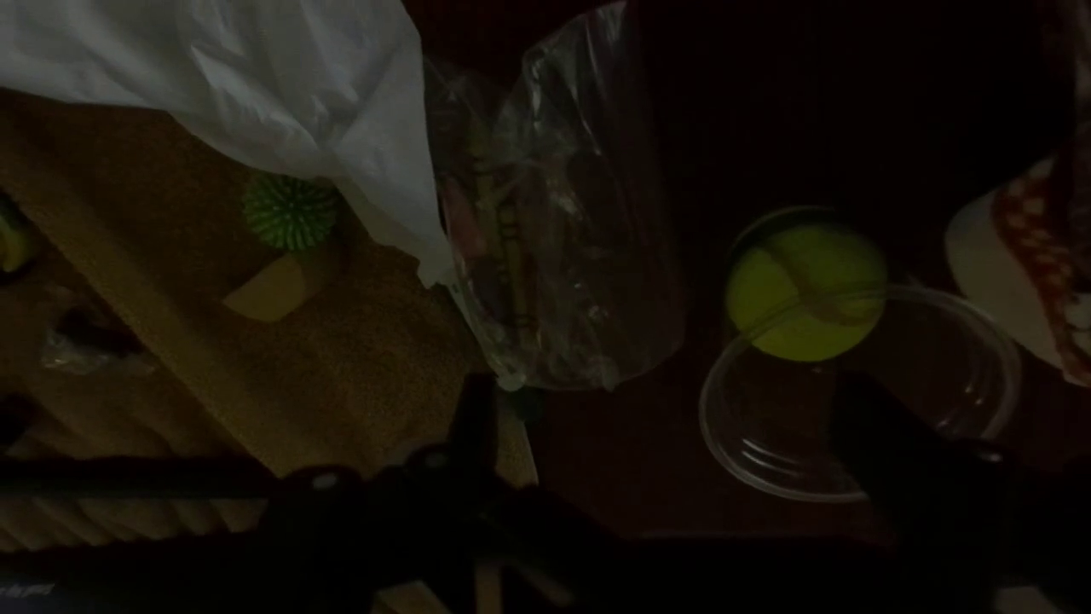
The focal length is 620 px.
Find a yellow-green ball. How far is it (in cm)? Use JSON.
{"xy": [812, 261], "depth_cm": 22.8}
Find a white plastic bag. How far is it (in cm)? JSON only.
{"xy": [285, 78], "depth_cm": 21.7}
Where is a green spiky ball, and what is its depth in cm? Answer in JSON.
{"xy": [290, 205], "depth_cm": 26.2}
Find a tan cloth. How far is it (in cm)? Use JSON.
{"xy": [320, 389], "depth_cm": 36.2}
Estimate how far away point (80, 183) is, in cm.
29.0
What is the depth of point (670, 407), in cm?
34.7
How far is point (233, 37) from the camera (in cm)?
21.1
